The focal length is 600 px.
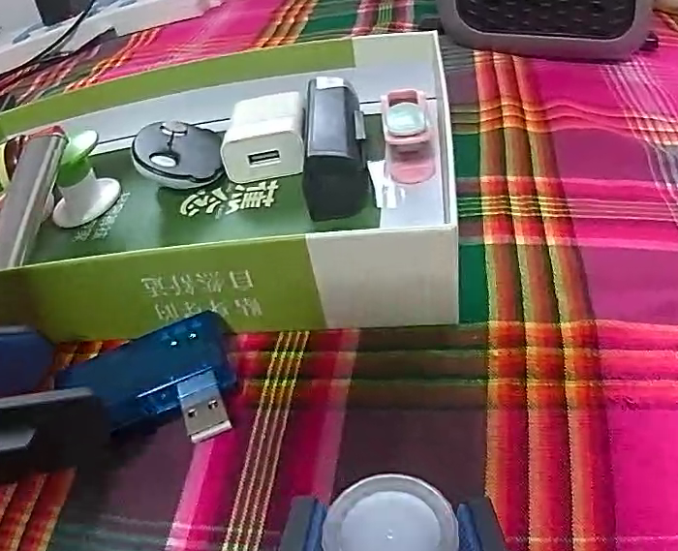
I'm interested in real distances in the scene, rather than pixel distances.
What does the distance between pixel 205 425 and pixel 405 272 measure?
6.6 cm

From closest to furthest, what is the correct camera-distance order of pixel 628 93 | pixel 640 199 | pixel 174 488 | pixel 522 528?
pixel 522 528 → pixel 174 488 → pixel 640 199 → pixel 628 93

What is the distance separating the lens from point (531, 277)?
0.569 feet

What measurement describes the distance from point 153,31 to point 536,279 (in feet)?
1.329

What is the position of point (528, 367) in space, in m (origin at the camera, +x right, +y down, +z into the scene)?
(0.050, 0.023, 0.149)

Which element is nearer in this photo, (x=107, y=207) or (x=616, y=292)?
(x=616, y=292)

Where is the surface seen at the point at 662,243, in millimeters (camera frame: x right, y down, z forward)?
(106, -14, 177)

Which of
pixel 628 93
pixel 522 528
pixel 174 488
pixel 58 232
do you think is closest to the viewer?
pixel 522 528

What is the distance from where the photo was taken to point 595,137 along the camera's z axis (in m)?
0.226

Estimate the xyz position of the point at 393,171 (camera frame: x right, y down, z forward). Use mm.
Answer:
(20, -39, 218)

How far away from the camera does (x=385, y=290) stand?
0.158 metres

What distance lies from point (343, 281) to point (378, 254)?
13 millimetres

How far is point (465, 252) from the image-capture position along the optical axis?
0.186m

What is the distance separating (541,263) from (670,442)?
7.0cm

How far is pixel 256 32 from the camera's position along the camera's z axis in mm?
397

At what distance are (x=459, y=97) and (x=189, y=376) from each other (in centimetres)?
18.6

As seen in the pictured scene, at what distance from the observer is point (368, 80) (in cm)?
26.3

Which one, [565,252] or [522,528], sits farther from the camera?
[565,252]

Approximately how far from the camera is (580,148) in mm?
223

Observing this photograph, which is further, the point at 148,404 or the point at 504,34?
the point at 504,34

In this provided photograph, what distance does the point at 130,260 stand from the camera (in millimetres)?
156

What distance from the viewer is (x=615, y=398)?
0.452ft

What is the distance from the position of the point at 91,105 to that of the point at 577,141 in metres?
0.232
